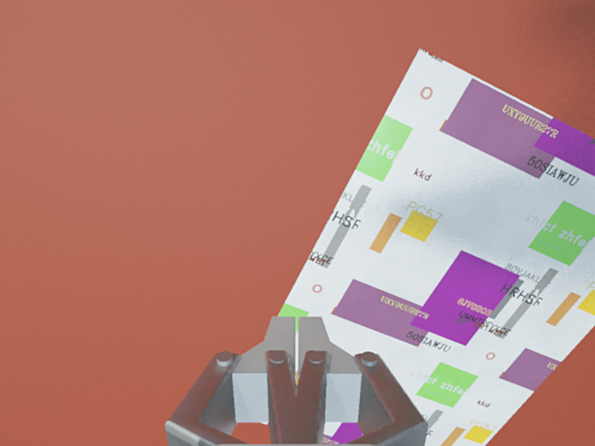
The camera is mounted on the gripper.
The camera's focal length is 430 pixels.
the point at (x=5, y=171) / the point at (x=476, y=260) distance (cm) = 30
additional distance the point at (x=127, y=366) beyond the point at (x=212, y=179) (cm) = 6
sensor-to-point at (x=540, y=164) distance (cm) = 26
